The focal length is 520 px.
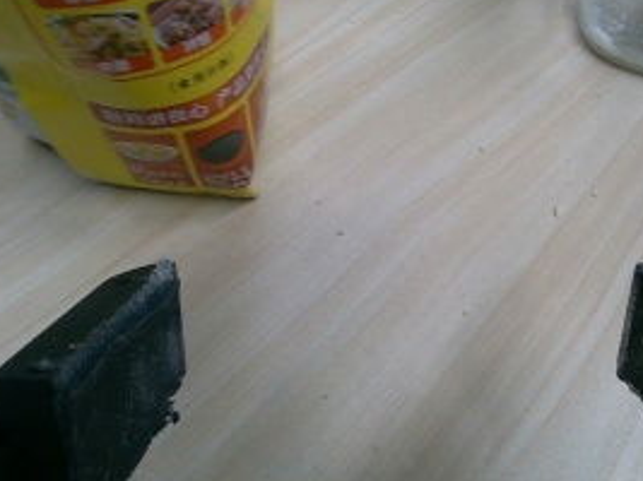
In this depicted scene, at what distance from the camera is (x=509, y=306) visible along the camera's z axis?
0.483 ft

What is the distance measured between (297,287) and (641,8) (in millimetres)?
207

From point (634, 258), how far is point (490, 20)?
12.5cm

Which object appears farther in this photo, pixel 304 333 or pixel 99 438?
pixel 304 333

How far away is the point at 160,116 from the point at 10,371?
0.068 metres

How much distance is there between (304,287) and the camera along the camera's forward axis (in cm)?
14.6

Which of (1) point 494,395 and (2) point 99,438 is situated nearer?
(2) point 99,438

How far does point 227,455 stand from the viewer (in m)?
0.120

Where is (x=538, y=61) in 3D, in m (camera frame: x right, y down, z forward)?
(0.090, -0.075, 0.213)

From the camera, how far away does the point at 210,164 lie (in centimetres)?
13.6

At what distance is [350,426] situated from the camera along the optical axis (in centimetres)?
12.5

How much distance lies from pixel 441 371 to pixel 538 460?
3.1 centimetres

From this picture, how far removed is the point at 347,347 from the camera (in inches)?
5.38

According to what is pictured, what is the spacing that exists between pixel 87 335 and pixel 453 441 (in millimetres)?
92

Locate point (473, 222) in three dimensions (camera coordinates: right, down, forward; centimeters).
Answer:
(4.8, -0.6, 16.3)

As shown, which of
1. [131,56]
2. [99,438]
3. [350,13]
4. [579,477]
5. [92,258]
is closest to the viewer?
[99,438]

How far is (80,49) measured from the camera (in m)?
0.098

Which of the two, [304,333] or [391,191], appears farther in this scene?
[391,191]

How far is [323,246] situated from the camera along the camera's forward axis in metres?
0.154

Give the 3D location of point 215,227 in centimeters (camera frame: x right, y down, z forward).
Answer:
(-3.0, -0.4, 15.5)

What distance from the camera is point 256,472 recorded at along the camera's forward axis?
0.118 metres

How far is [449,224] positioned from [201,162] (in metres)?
0.077

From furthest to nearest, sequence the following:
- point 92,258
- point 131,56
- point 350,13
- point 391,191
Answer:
point 350,13 > point 391,191 > point 92,258 > point 131,56
